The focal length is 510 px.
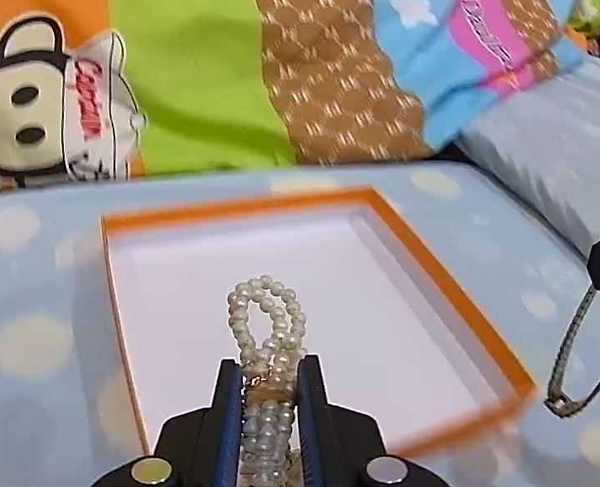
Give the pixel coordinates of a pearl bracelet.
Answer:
(268,358)

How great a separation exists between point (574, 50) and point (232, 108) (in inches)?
26.29

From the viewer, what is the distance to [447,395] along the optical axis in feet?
0.934

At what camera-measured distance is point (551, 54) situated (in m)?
0.697

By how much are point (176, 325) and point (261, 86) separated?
282mm

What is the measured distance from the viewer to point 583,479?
9.53 inches

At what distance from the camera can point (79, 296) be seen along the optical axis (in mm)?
300

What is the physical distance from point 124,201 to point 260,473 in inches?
12.08

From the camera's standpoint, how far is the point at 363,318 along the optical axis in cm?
32.5

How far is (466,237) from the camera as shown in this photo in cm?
41.7

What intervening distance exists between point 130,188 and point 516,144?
0.384 m

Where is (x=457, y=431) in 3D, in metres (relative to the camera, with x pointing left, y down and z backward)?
(-0.081, 0.095, -0.240)

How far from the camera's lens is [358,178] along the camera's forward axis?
0.467 m

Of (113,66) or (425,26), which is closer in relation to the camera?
(113,66)

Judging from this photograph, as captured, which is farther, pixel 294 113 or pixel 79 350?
pixel 294 113

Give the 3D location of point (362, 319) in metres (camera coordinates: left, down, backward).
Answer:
(-0.040, 0.049, -0.325)

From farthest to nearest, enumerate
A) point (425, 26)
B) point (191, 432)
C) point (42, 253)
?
point (425, 26), point (42, 253), point (191, 432)

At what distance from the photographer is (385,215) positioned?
38.3cm
